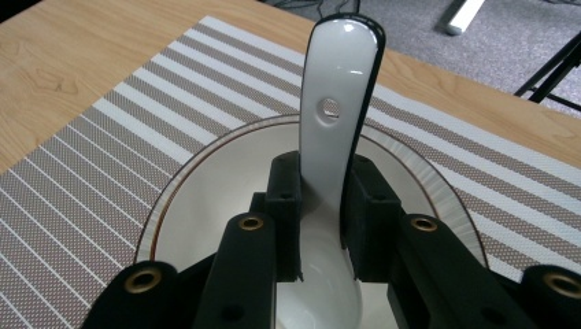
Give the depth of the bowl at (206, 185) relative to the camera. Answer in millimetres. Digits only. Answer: 138
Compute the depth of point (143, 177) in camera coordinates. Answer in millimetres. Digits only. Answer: 218
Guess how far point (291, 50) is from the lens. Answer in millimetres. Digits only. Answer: 283
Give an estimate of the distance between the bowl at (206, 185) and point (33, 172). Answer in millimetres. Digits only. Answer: 177
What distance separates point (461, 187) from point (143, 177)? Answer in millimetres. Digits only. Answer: 226
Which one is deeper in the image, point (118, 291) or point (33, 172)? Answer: point (33, 172)
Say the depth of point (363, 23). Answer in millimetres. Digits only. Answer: 75
